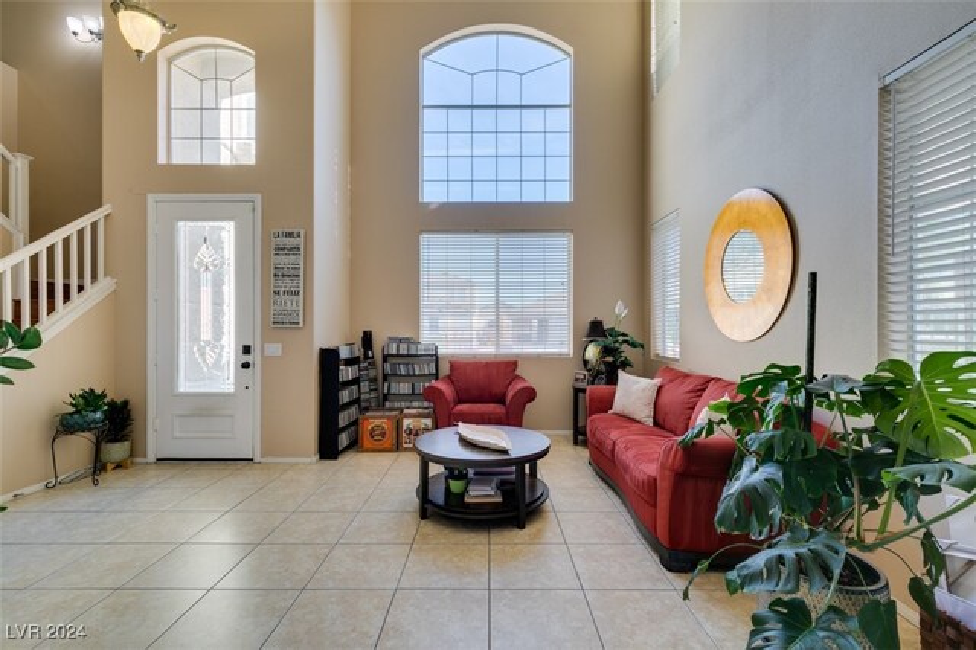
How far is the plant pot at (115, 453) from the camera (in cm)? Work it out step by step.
Edges: (100, 453), (131, 453)
Physical size ~ 27.6 cm
Size in pixels = 131 - 100 = 31 px
Focal length ~ 430 px
Depth = focal length * physical size / size in pixels = 430 * 27.6 / 31 = 382.8 cm
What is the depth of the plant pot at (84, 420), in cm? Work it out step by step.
Edges: (58, 422), (105, 421)
Physical size ~ 37.9 cm
Size in pixels = sqrt((105 - 58)**2 + (422 - 421)**2) = 47 px
Depth = focal length * physical size / size in pixels = 430 * 37.9 / 47 = 346.7 cm
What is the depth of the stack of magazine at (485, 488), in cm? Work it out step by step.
Edges: (464, 496), (502, 496)
Physical size ~ 25.7 cm
Size in pixels = 502 - 464 = 38 px
Depth = focal length * physical size / size in pixels = 430 * 25.7 / 38 = 290.8 cm
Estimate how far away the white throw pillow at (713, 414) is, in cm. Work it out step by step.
Edges: (725, 391), (726, 437)
Physical size ~ 27.5 cm
Size in pixels = sqrt((726 - 725)**2 + (437 - 391)**2) = 46 px
Depth = focal length * physical size / size in pixels = 430 * 27.5 / 46 = 257.1 cm
